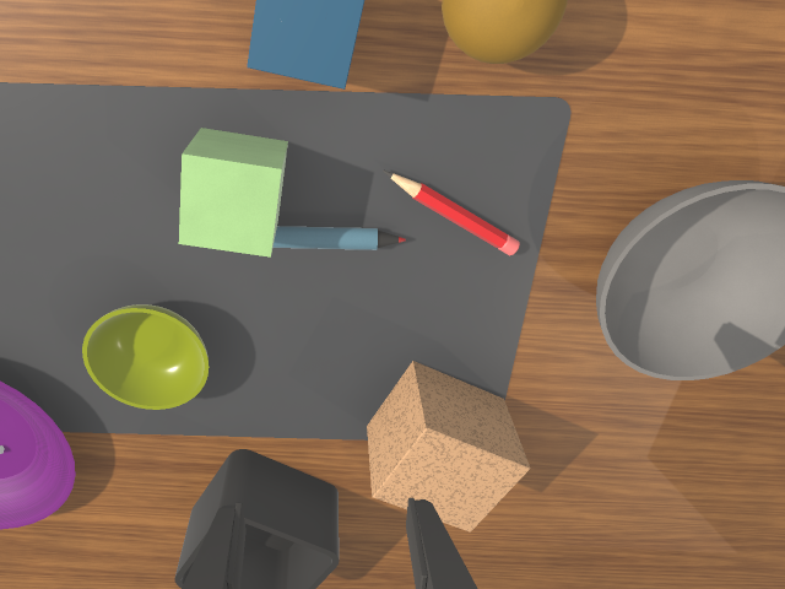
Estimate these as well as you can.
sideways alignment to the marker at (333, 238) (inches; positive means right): 0.4
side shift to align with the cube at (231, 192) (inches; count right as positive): -1.7
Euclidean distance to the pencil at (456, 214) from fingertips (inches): 10.0
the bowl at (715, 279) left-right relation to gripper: right
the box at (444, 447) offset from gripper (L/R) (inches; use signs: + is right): 3.1
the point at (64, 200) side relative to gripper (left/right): left
